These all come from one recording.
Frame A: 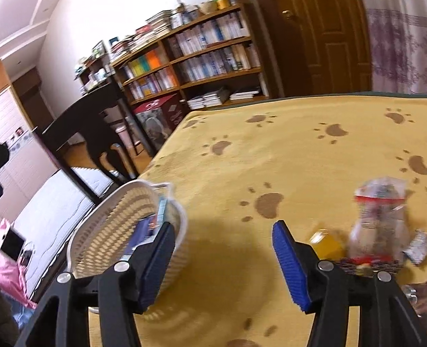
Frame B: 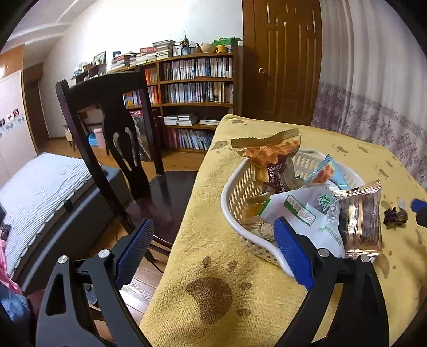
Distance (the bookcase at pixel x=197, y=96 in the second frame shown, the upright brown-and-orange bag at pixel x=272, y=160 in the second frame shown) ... 165.5cm
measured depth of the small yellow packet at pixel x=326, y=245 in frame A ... 17.4cm
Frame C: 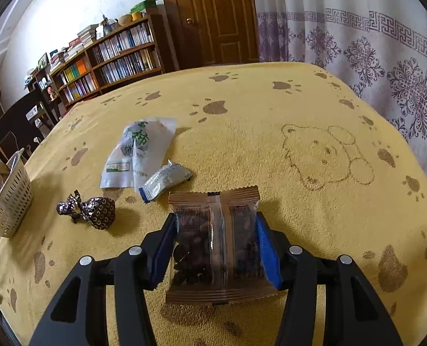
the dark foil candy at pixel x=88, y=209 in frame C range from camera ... 12.8cm
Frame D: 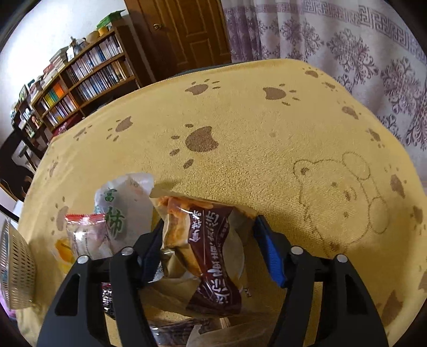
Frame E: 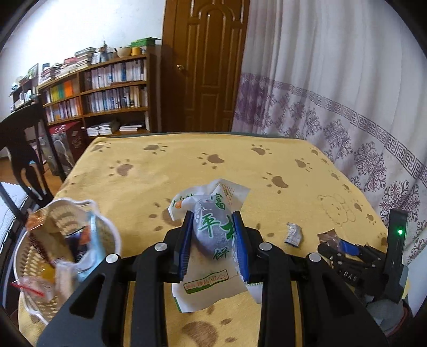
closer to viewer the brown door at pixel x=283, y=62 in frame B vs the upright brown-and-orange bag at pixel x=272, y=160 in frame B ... the upright brown-and-orange bag
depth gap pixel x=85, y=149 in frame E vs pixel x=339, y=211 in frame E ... 114.6cm
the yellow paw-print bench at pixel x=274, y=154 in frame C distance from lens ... 17.2cm
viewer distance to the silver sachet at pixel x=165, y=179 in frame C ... 15.4cm
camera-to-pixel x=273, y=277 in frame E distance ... 5.6cm
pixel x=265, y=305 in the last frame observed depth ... 4.4cm
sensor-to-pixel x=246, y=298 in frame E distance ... 16.7cm
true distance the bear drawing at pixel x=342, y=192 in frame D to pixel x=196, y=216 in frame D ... 13.2cm
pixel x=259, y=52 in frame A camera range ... 133.8cm
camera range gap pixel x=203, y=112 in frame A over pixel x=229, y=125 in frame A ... 10.2cm
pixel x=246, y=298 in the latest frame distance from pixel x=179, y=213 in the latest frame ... 15.5cm
